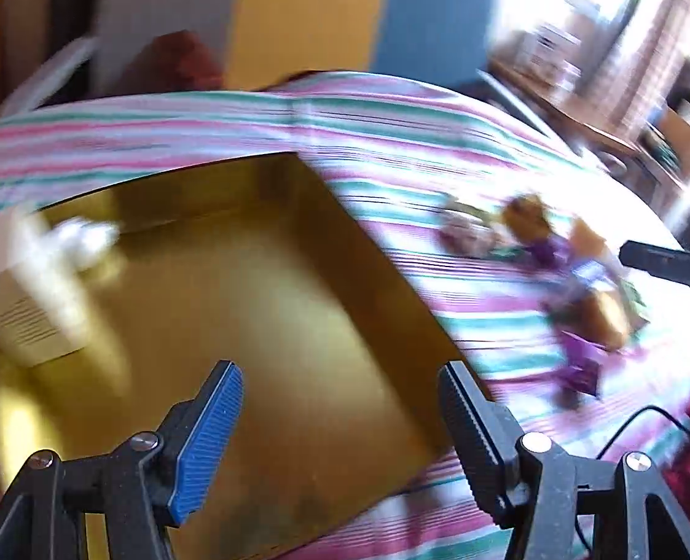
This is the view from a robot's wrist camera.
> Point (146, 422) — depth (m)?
0.199 m
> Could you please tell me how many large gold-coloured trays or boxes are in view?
There is one large gold-coloured tray or box.
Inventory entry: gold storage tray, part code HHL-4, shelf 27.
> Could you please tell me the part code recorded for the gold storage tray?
The part code recorded for the gold storage tray is HHL-4.
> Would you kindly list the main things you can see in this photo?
I can see black gripper fingers, a gold-coloured open box, a white box-like item, a table with a cloth, a cluster of small colourful items, a black cable and a curtain in the background.
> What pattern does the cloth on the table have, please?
Multicoloured stripes
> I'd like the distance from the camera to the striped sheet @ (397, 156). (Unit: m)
0.473 m
